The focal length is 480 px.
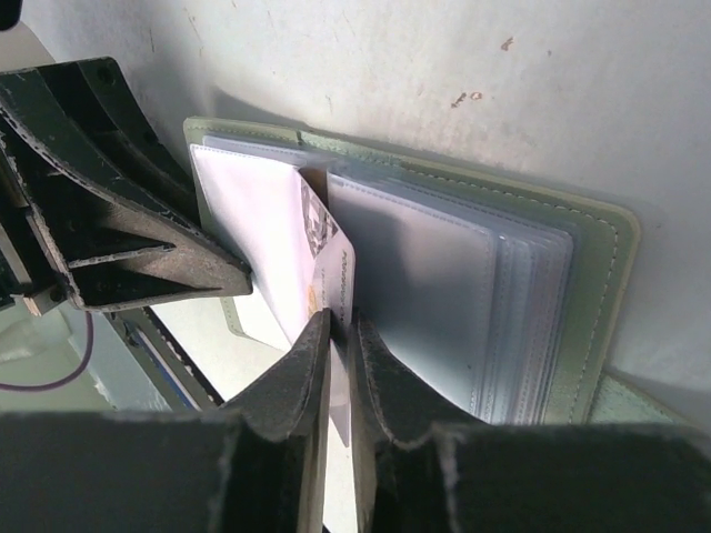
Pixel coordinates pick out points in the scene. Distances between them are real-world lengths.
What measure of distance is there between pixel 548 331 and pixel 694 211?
4.1 cm

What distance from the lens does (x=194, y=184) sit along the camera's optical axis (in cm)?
19.5

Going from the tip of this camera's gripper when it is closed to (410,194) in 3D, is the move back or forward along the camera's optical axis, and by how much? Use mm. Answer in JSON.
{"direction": "back", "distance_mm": 24}

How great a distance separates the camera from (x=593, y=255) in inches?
4.06

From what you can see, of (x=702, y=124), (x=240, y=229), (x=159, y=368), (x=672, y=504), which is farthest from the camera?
(x=159, y=368)

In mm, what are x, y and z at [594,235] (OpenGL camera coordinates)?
(50, 6, -101)

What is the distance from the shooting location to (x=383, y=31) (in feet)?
0.386

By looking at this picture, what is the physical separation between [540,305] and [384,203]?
0.153ft

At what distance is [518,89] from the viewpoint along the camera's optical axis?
100mm

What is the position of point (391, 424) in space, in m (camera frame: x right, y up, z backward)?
(0.005, -0.023, -0.069)

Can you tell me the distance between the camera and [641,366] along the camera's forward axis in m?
0.106

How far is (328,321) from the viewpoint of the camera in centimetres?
13.5

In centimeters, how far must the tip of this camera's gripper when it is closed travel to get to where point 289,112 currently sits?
7.0

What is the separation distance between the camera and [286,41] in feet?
0.472

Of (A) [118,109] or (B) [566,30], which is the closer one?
(B) [566,30]

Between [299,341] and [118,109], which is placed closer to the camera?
[299,341]

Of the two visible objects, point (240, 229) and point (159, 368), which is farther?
point (159, 368)

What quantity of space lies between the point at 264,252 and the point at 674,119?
0.432 feet

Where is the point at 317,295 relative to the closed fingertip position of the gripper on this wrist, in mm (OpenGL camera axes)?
(-8, 7, -6)

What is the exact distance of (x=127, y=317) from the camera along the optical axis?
1.471 feet

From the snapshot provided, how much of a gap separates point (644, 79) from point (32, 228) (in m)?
0.216

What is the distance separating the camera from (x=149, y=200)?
190 mm

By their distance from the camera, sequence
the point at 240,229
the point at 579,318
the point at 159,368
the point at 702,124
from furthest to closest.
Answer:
the point at 159,368 > the point at 240,229 > the point at 579,318 > the point at 702,124

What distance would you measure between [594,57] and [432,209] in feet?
0.152

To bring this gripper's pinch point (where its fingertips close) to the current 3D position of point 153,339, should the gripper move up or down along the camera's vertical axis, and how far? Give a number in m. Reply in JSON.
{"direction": "down", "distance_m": 0.047}

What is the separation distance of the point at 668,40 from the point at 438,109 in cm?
4.8

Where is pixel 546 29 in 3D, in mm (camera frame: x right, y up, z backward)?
(36, 45, -91)
